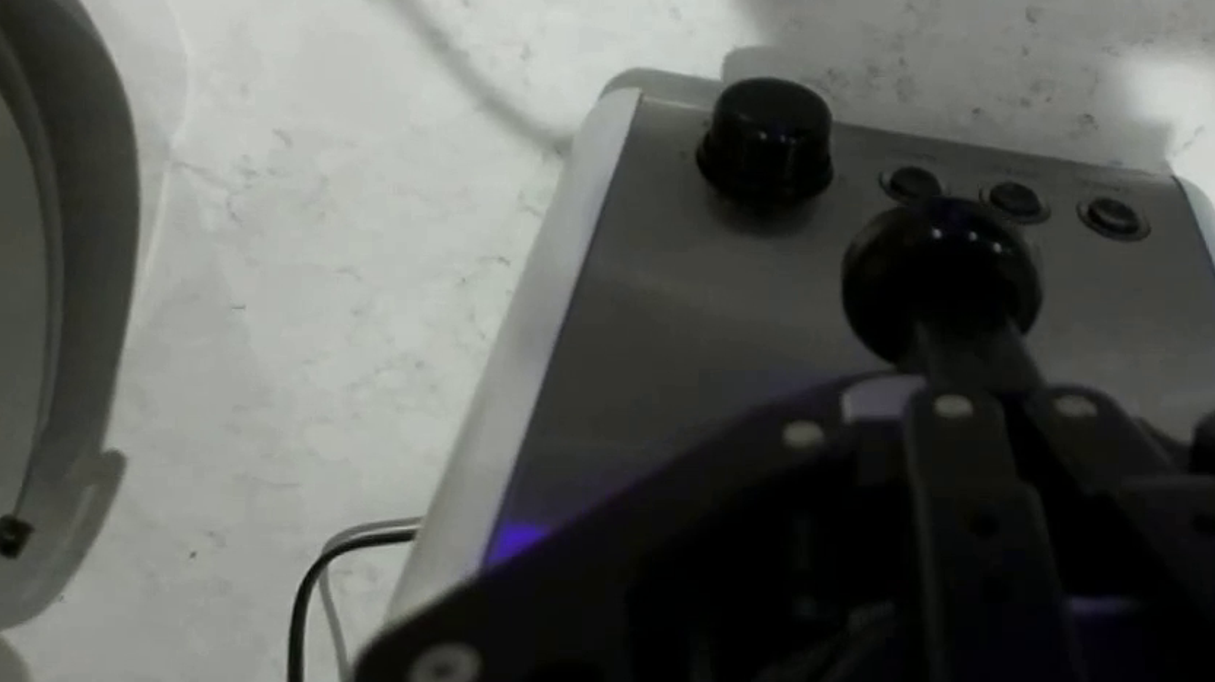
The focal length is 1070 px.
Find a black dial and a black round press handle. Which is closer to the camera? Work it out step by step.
Black dial: pixel (767, 142), depth ≈ 21.9 cm
Black round press handle: pixel (942, 277), depth ≈ 16.7 cm
Depths: 16.7 < 21.9
Closer to the camera: black round press handle
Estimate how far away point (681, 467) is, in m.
0.114
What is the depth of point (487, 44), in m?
0.277
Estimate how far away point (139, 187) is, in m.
0.316
